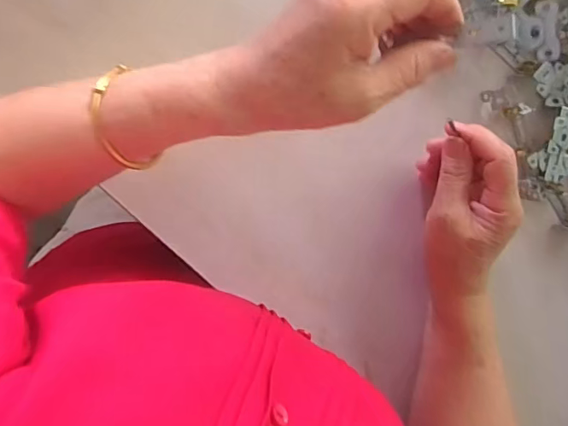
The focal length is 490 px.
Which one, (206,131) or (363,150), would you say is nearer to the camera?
(206,131)

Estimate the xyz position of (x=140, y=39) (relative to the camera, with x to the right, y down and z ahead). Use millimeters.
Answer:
(-122, -148, 403)

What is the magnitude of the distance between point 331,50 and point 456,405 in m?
0.325

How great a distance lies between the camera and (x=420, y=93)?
0.411 meters

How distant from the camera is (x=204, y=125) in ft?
0.901

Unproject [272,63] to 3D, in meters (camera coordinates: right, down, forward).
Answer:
(-0.006, -0.079, 0.249)

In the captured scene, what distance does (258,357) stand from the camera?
0.977 feet

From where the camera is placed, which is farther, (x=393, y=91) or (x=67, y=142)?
(x=67, y=142)

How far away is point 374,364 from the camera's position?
46.7 cm

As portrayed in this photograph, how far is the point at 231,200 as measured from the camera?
415 mm

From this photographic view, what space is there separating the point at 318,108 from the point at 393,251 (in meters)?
0.228

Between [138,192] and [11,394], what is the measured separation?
0.652 feet

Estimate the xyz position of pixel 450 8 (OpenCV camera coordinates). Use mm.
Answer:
(89, -110, 251)

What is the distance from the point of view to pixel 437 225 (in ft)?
1.273

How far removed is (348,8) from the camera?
0.226 m

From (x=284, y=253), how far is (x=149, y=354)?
18.7 cm

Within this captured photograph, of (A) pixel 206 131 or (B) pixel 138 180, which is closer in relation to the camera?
(A) pixel 206 131

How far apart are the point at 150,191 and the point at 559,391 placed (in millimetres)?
446

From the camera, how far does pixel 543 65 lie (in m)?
0.425

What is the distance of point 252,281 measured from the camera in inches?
17.18

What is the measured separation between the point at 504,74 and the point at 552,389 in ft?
1.051

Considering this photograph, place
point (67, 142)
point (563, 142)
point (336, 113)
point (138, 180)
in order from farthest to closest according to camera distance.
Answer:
point (563, 142)
point (138, 180)
point (67, 142)
point (336, 113)

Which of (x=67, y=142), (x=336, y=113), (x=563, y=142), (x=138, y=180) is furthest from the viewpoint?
(x=563, y=142)
